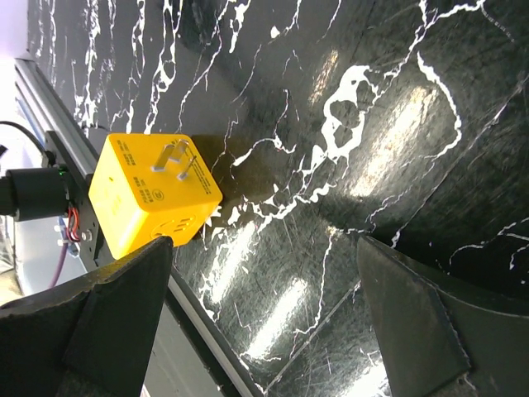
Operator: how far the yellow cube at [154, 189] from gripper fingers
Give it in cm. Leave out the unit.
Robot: 8.0
